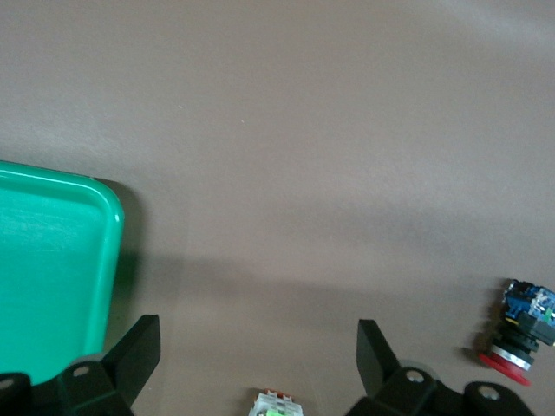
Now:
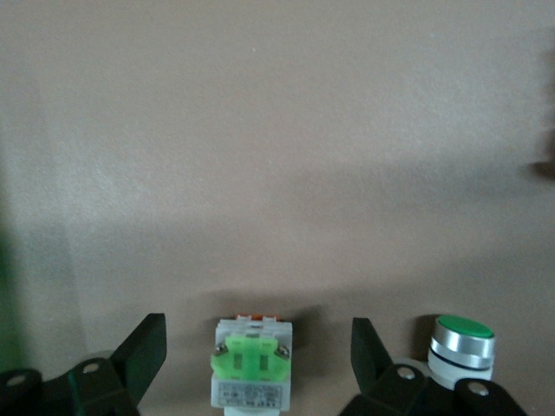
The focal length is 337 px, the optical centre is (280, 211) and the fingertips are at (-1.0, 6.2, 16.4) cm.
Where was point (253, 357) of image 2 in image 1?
out of view
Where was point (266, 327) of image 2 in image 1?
[287, 406]
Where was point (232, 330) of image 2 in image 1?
[268, 405]
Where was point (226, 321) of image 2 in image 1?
[262, 395]
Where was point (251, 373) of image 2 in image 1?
out of view
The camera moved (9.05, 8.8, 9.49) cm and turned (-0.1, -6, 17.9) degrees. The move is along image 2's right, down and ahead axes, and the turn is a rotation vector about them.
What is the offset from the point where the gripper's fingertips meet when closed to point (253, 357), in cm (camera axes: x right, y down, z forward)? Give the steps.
In image 1: out of view, so can't triangulate
Depth by eye ≈ 15.0 cm
Right of the camera = (x − centre x) × depth / focal length = (253 − 280) × 15.0 / 337 = -1.2 cm
Down from the camera = (y − centre y) × depth / focal length = (357 − 211) × 15.0 / 337 = 6.5 cm
Offset = (right, down, depth) − fingertips = (-1.2, 6.5, 15.0) − (-1.0, 6.2, 16.4) = (-0.2, 0.3, -1.4) cm
Between the fingers? yes
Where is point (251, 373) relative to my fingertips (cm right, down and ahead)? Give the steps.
In image 1: out of view, so can't triangulate
Depth by eye ≈ 15.0 cm
Right of the camera = (x − centre x) × depth / focal length = (251 − 280) × 15.0 / 337 = -1.3 cm
Down from the camera = (y − centre y) × depth / focal length = (373 − 211) × 15.0 / 337 = 7.2 cm
Offset = (right, down, depth) − fingertips = (-1.3, 7.2, 15.0) − (-1.0, 6.2, 16.4) = (-0.3, 1.0, -1.4) cm
Between the fingers? yes
